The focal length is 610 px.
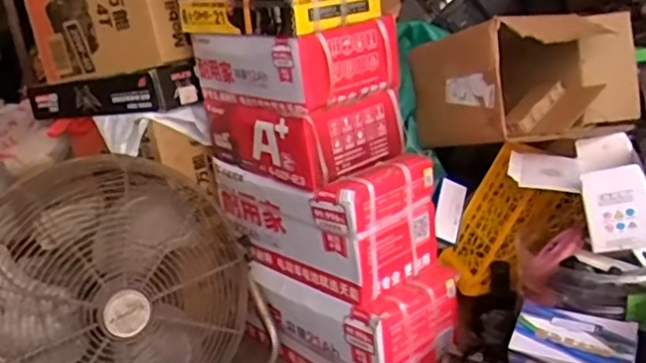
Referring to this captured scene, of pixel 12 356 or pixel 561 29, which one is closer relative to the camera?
pixel 12 356

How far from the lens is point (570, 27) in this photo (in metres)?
1.107

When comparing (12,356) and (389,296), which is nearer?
(12,356)

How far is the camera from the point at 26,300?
0.921 meters

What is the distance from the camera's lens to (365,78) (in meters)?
1.031

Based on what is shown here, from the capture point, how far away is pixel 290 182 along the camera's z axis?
104.7 centimetres

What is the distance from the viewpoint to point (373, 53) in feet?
3.381

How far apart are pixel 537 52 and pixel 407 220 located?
0.384 metres

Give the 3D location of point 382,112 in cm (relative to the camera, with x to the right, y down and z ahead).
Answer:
(10.5, -12.2, 107.4)

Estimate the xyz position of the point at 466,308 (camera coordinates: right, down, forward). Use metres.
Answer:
(0.279, 0.247, 1.174)

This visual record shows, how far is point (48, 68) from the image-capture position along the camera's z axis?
4.440ft

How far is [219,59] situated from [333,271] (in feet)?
1.412

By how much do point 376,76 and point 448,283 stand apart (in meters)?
0.392

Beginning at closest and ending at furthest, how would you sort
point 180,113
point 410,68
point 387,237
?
point 387,237 < point 180,113 < point 410,68

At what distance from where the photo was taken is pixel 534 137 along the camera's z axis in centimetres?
110.7

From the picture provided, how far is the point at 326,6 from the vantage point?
0.944 m

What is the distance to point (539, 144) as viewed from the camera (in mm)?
1093

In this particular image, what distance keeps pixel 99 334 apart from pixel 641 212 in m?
0.840

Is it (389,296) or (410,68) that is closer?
(389,296)

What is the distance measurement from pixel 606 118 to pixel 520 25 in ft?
1.047

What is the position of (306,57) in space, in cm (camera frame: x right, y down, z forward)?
(-2.5, -18.9, 92.3)

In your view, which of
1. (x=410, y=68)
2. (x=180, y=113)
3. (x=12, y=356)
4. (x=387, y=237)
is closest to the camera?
(x=12, y=356)

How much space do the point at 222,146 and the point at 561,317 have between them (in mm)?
688
